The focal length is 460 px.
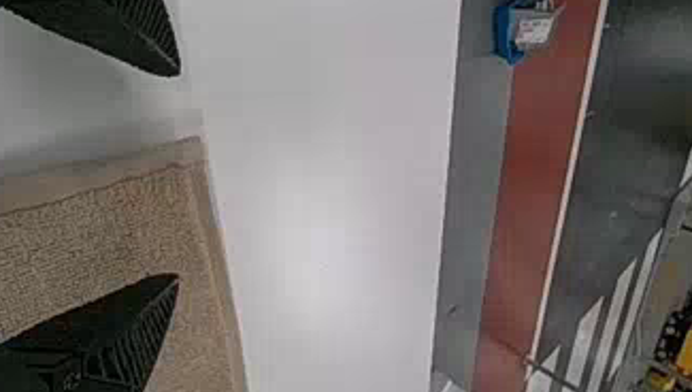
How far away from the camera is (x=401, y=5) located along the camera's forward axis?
11.63 inches

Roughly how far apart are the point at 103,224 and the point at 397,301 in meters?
0.256

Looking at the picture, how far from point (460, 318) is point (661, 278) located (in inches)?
231.53

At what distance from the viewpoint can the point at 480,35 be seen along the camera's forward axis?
1745 millimetres

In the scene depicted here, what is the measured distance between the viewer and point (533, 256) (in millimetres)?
2957

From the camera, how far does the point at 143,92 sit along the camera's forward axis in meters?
0.217

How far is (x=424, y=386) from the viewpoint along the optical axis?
1.600 ft

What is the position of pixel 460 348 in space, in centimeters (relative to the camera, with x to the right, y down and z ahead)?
(63.2, 83.5, 255.6)

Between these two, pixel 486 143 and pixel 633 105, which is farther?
pixel 633 105

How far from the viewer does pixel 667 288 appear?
24.294 feet

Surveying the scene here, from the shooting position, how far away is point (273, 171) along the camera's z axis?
27.8 centimetres

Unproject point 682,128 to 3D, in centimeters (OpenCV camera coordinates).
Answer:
(362.5, -72.3, 483.5)

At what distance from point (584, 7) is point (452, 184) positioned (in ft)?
4.229

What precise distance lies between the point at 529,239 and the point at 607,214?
150.3cm

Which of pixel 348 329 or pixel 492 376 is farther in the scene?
pixel 492 376

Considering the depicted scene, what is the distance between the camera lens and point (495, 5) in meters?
1.743

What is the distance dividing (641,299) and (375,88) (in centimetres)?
730.5

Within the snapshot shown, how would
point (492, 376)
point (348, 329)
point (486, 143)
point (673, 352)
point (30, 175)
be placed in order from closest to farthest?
point (30, 175) → point (348, 329) → point (486, 143) → point (492, 376) → point (673, 352)

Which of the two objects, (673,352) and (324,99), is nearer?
(324,99)

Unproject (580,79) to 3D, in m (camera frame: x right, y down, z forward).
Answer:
(1.352, -0.671, 2.598)

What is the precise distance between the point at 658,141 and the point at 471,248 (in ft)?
10.523

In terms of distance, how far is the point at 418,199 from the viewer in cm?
37.4

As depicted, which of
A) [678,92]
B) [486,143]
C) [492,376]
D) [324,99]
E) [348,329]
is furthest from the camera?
[678,92]
